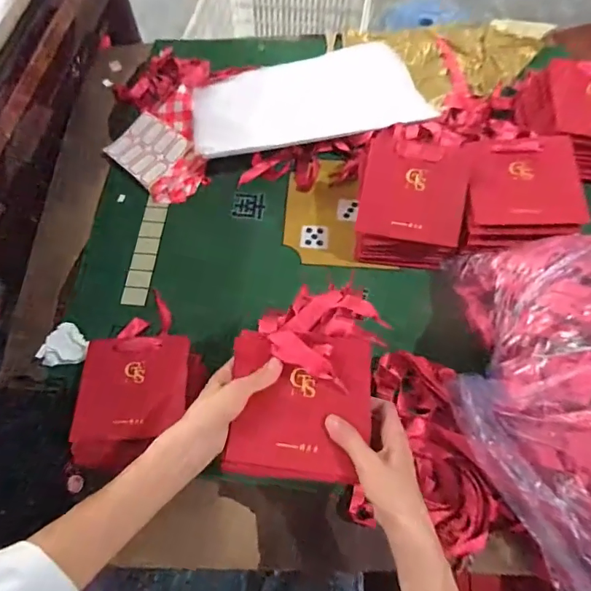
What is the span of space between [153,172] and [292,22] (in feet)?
3.234

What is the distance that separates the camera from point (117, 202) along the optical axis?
728mm

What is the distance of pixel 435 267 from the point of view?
25.24 inches

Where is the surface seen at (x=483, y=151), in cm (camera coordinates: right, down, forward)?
(26.0, -20.1, 63.1)

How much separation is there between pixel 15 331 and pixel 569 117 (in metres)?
0.871

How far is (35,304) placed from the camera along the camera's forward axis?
2.045 feet

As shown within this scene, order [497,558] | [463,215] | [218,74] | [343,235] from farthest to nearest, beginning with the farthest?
[218,74] → [343,235] → [463,215] → [497,558]

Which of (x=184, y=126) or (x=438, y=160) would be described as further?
(x=184, y=126)

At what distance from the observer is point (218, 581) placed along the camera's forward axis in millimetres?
560

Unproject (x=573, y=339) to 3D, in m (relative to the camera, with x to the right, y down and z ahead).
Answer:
(0.278, 0.045, 0.463)

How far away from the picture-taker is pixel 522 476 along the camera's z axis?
0.445m

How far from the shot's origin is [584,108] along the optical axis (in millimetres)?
689

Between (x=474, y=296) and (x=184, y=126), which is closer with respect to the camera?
(x=474, y=296)

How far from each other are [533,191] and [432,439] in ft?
1.199

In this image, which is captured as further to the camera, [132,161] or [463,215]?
[132,161]

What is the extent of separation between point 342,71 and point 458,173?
0.365 m

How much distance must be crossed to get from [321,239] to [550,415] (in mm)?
394

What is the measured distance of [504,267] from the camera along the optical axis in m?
0.571

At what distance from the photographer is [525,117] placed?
2.512 ft

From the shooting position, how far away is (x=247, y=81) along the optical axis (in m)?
0.799

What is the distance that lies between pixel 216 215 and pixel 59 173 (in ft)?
1.143

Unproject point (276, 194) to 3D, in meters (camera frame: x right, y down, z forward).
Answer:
(-0.035, -0.172, 0.747)

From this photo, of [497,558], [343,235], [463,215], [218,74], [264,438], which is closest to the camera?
[264,438]
